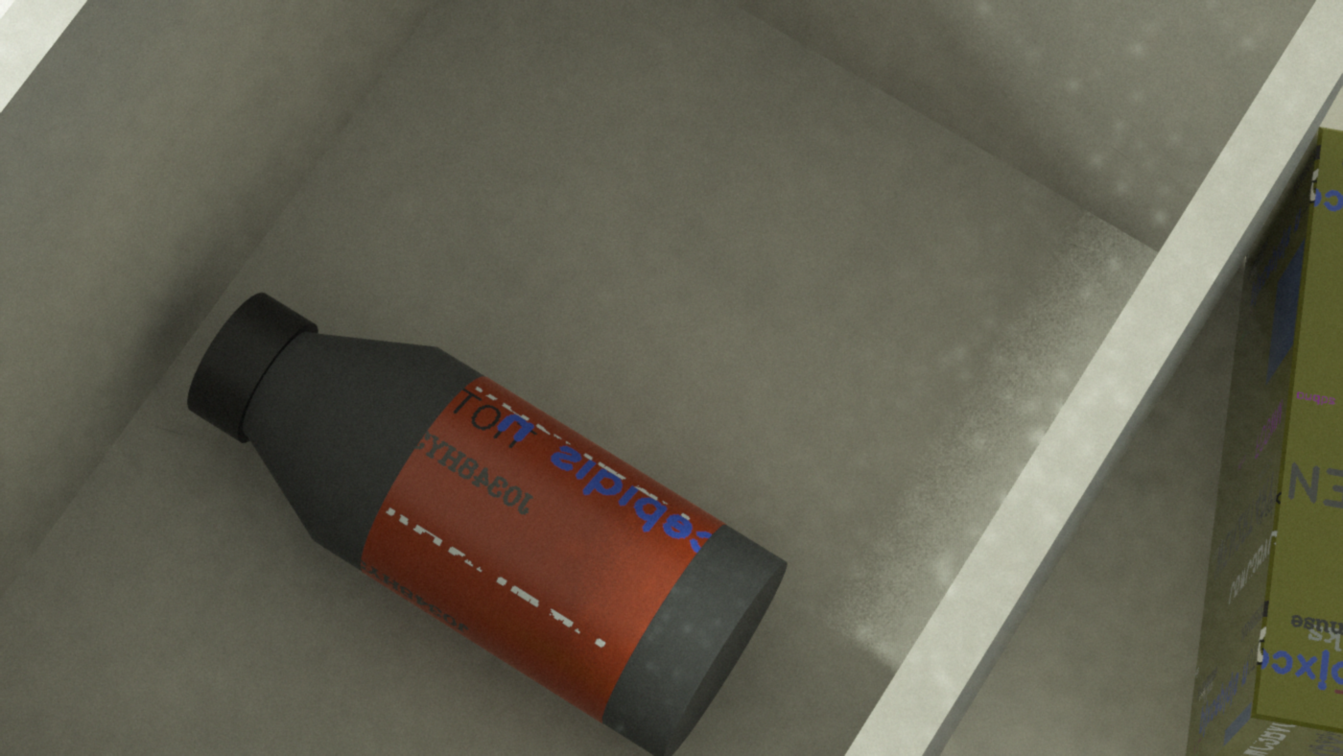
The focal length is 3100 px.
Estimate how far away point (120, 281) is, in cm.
63.0
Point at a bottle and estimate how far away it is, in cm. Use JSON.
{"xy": [494, 518], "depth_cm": 63.1}
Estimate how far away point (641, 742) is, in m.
0.638
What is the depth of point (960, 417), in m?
0.691
